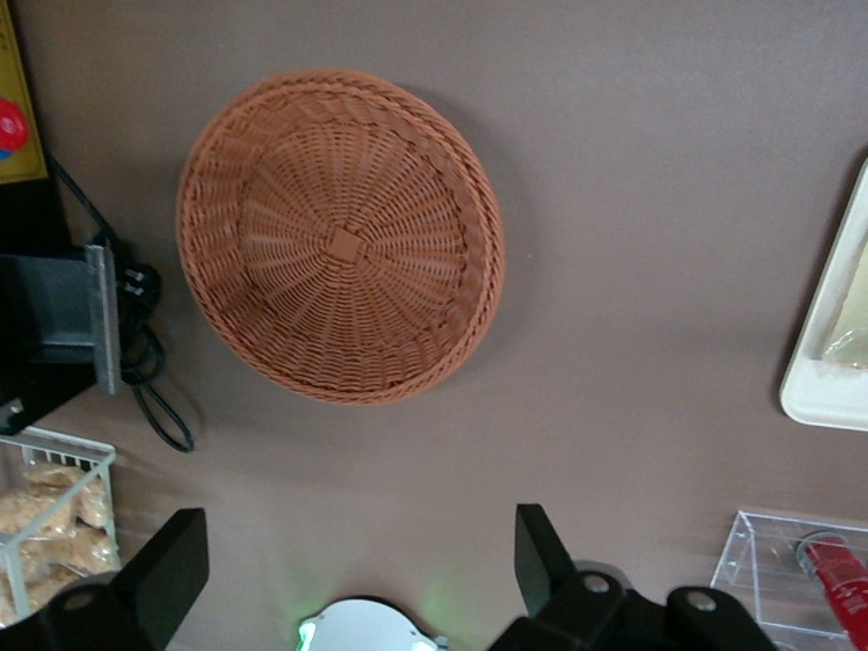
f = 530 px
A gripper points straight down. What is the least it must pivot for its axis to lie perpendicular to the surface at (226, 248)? approximately 55°
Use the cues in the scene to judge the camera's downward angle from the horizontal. approximately 66°
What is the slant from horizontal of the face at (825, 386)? approximately 2°
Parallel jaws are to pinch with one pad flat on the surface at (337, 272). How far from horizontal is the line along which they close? approximately 89°
